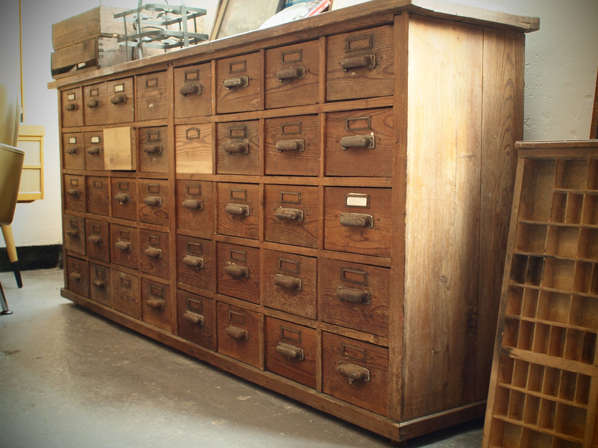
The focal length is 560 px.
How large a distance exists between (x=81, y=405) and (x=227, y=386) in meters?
0.47

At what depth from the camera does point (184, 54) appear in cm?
213

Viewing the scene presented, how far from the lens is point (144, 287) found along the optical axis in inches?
99.1

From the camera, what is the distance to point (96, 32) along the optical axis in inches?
111

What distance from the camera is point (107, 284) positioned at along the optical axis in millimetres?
2803

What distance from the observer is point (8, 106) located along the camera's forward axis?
298 cm

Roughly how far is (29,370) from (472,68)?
186cm

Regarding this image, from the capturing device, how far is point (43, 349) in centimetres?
234

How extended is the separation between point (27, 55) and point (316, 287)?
3390mm

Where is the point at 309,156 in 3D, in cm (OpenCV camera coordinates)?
(3, -20, 166)

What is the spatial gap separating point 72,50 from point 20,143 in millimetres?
1144

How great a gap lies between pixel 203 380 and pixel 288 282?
0.55 metres

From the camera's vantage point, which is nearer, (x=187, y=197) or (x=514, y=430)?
(x=514, y=430)

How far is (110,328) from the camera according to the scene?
2683mm

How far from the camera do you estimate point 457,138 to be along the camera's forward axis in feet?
4.97

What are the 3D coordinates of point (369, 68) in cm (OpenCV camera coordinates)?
(19, -41, 148)

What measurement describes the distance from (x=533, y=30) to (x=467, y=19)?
266 mm

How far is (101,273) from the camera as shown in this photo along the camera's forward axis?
2.85 m

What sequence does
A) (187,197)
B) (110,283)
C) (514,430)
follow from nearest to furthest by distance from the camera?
(514,430)
(187,197)
(110,283)

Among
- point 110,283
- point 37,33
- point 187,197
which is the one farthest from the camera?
point 37,33

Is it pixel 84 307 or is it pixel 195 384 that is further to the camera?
pixel 84 307

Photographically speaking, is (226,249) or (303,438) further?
(226,249)

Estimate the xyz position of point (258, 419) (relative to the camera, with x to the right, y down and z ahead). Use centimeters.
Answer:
(-12, 58, 167)
